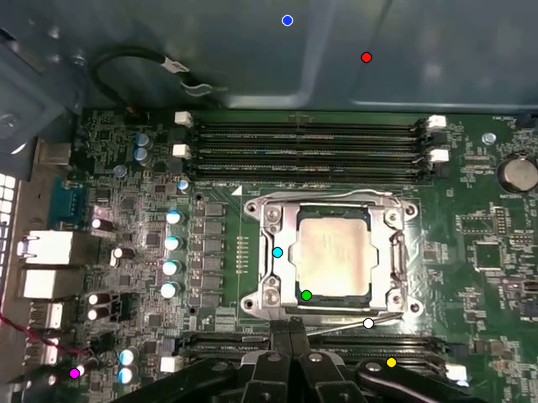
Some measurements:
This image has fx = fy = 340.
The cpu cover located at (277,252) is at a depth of 7.4 inches.
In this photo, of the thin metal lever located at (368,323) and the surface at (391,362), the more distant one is the thin metal lever located at (368,323).
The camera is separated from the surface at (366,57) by 6.3 inches.
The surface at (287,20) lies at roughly 5.4 inches from the camera.
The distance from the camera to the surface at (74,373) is 7.2 inches.
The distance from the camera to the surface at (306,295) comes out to 7.3 inches.
